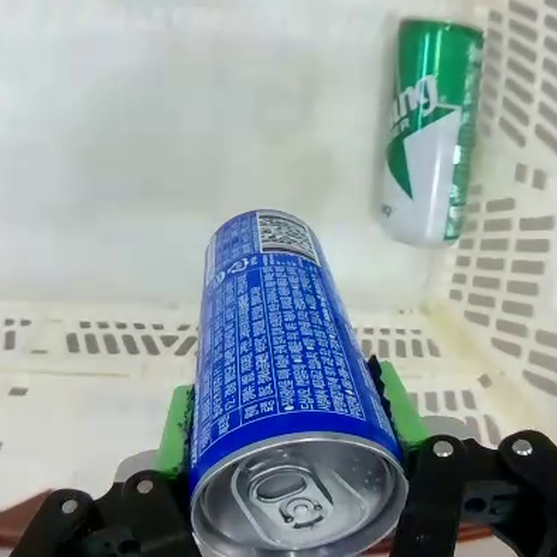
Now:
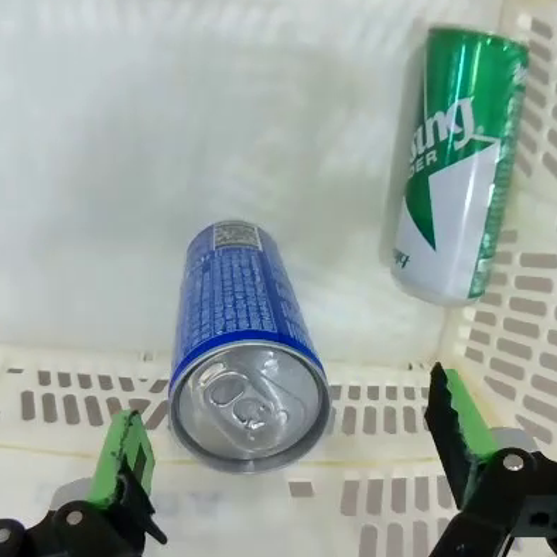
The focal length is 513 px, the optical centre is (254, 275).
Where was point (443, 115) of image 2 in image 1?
[412, 89]
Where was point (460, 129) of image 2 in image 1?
[426, 99]
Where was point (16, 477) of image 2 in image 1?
[66, 395]
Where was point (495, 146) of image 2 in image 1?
[457, 112]
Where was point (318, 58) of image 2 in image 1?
[310, 49]
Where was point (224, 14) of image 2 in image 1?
[231, 15]
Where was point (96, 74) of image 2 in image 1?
[127, 65]
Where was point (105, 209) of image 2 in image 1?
[135, 179]
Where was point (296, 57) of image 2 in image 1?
[291, 48]
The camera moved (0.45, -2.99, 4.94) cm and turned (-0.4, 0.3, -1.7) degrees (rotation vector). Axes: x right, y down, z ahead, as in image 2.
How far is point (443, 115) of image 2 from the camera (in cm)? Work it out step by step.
Match in image 1: (412, 89)
Lens distortion: too large to triangulate
Depth by eye ≈ 21.5 cm
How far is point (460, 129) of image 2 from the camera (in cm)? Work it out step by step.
Match in image 1: (426, 99)
Lens distortion: too large to triangulate
Depth by eye ≈ 21.2 cm
